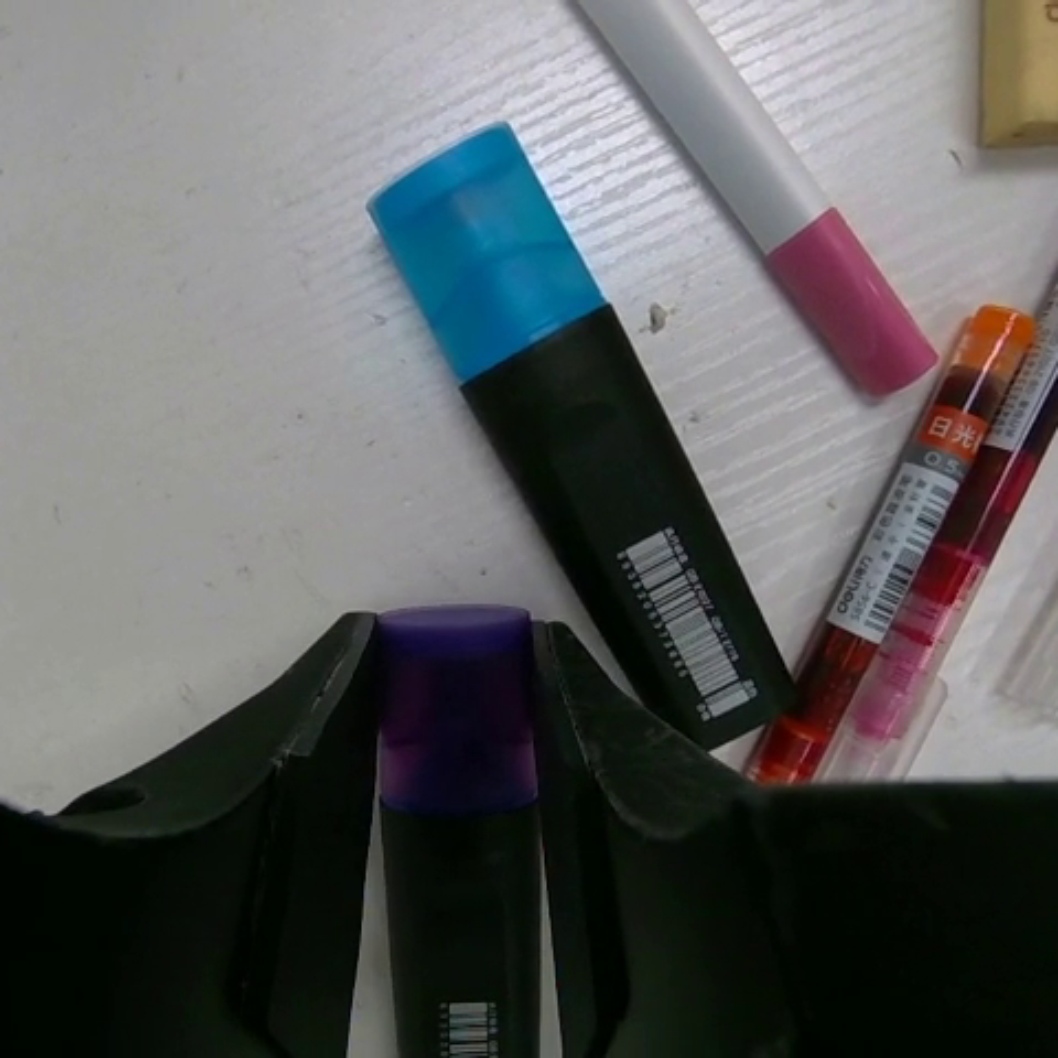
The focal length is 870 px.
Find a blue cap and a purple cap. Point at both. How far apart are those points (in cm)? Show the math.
Blue cap: pixel (477, 241), depth: about 13.0 cm
Purple cap: pixel (452, 662), depth: about 13.4 cm
Difference in the image plane: about 6.4 cm
Depth difference = 13.4 - 13.0 = 0.4 cm
Total distance = sqrt(difference in the image plane^2 + depth difference^2) = sqrt(6.4^2 + 0.4^2) = 6.4 cm
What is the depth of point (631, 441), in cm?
13.4
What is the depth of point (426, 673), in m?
0.134
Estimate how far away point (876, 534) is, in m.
0.144
